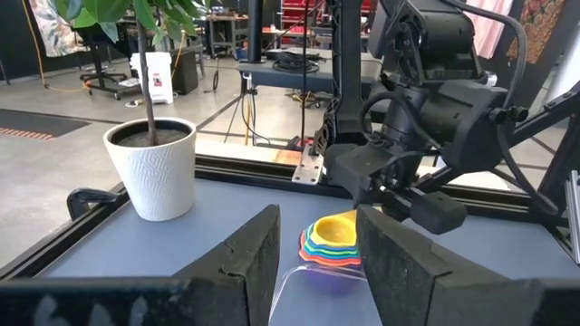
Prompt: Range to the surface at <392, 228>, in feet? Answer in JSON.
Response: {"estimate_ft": 0.3}

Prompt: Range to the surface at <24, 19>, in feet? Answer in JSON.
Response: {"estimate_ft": 14.7}

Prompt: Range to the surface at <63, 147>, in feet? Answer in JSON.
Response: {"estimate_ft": 8.7}

